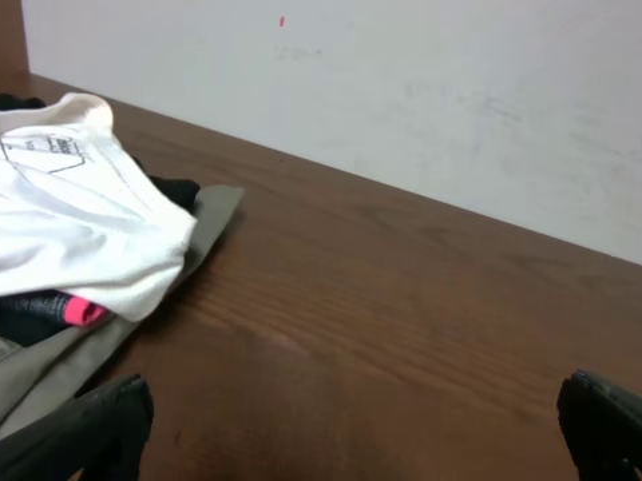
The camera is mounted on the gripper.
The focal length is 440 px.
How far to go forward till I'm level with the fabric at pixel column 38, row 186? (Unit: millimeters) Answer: ~170 millimeters
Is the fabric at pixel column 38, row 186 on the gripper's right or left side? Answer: left
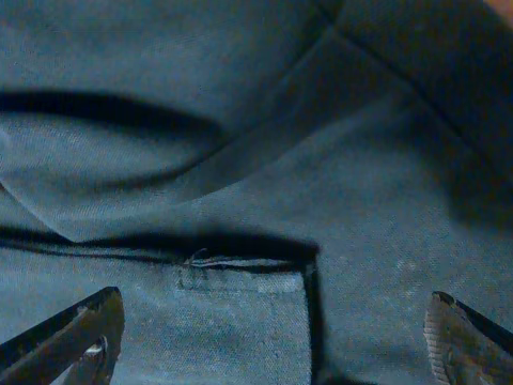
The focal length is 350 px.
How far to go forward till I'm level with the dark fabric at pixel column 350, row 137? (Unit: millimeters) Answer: ~46 millimeters
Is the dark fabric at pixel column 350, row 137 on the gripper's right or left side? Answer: right
